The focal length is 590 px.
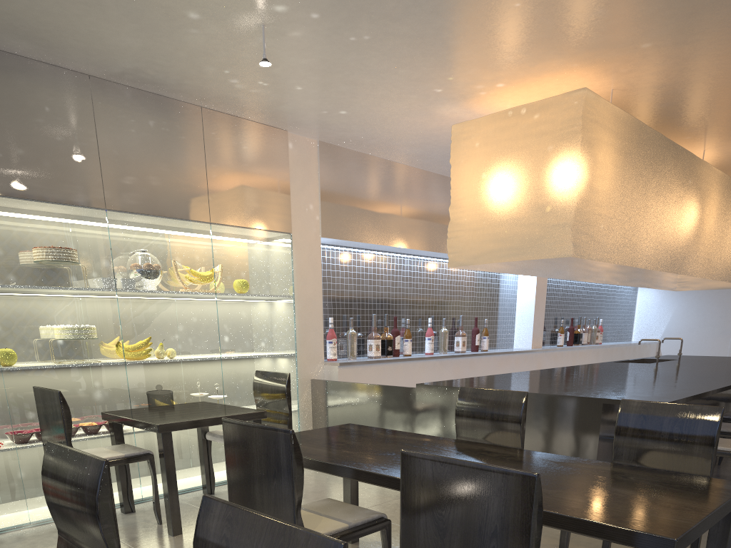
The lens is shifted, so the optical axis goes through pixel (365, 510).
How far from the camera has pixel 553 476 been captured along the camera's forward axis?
3.25 feet

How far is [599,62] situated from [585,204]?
34 cm

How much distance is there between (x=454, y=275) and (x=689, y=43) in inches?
67.0

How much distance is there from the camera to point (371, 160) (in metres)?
2.39

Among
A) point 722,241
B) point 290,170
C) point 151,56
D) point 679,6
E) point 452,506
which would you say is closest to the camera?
point 452,506

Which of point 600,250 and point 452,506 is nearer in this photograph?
point 452,506

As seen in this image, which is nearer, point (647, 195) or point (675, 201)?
point (647, 195)

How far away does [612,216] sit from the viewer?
1.82 m

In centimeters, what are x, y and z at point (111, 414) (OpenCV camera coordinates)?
(-75, -28, 173)

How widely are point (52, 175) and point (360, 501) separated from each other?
127cm

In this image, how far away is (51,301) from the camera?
5.44ft

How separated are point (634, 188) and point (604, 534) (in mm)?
1651

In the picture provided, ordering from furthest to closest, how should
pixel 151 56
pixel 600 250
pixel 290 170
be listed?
1. pixel 290 170
2. pixel 600 250
3. pixel 151 56

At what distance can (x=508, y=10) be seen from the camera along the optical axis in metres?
1.30

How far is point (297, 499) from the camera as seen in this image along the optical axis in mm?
930

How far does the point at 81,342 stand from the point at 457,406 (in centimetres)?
113

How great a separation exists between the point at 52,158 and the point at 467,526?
1.64 meters

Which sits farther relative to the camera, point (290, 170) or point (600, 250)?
point (290, 170)

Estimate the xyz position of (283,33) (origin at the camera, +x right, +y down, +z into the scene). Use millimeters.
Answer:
(-194, -1130, 1391)

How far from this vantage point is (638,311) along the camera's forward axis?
492cm

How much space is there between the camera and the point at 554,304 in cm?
394

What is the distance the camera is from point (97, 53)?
148cm

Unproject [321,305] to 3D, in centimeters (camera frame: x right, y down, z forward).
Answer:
(-18, -82, 237)
